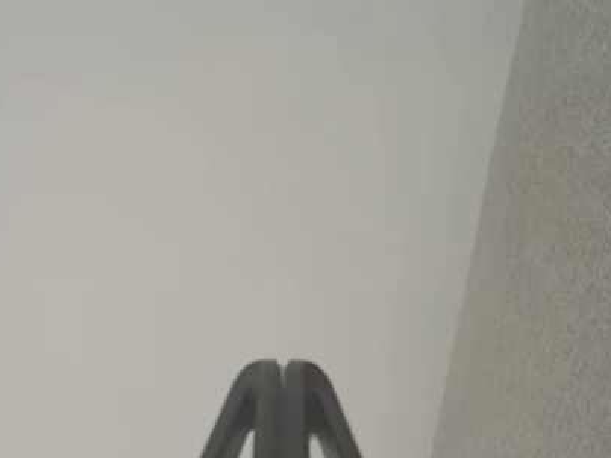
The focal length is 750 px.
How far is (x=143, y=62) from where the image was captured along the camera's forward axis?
46.7 centimetres

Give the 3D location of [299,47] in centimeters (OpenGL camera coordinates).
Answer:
(-0.5, 11.6, -48.1)

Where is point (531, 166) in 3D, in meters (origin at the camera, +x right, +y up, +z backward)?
(0.100, 0.028, -0.338)

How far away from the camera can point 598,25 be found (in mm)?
272

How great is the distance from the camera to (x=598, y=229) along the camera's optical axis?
0.264 m

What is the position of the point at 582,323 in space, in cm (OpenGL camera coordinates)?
(10.1, -3.5, -27.5)

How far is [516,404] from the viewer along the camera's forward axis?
0.344m

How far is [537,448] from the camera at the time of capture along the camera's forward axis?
1.051 ft

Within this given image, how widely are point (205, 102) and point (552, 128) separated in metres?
0.242

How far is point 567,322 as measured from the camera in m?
0.289

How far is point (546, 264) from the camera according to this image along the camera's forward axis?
1.026 ft

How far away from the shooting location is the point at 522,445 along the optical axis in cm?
33.6

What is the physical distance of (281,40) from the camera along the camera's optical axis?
0.478 meters

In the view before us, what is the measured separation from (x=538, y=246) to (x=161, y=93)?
0.863 ft
